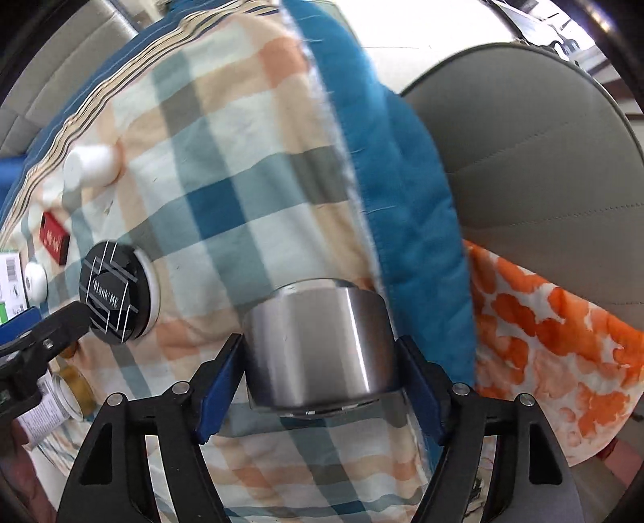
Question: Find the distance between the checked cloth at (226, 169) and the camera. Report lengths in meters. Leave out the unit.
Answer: 0.149

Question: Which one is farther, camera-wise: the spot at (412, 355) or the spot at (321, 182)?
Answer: spot at (321, 182)

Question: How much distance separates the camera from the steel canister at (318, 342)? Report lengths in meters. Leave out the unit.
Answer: 0.089

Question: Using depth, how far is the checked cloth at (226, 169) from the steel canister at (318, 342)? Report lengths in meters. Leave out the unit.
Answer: 0.129

